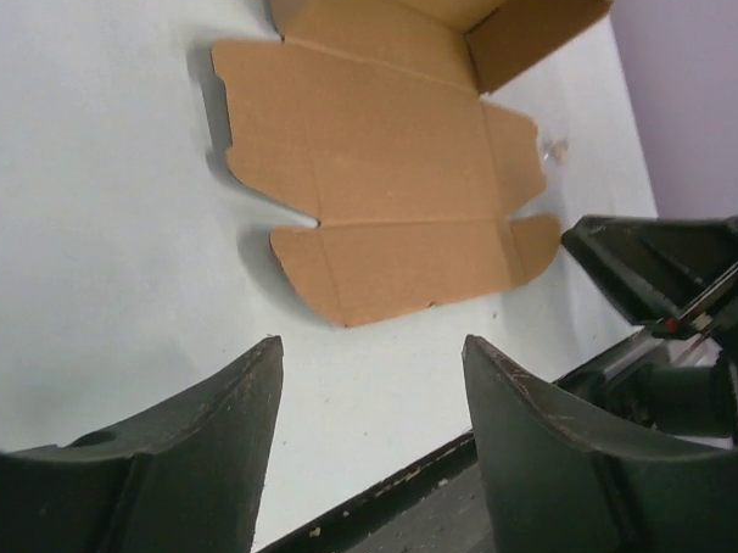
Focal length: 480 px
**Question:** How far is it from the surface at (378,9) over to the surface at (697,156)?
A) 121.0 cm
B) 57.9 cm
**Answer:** B) 57.9 cm

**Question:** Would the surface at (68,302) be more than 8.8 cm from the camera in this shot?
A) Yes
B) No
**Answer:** A) Yes

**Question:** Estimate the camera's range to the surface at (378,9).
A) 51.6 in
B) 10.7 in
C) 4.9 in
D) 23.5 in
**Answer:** B) 10.7 in

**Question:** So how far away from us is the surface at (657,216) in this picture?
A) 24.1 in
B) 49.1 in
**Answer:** A) 24.1 in

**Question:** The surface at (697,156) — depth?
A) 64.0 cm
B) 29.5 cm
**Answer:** A) 64.0 cm

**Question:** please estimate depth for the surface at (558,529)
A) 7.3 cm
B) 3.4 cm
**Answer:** A) 7.3 cm

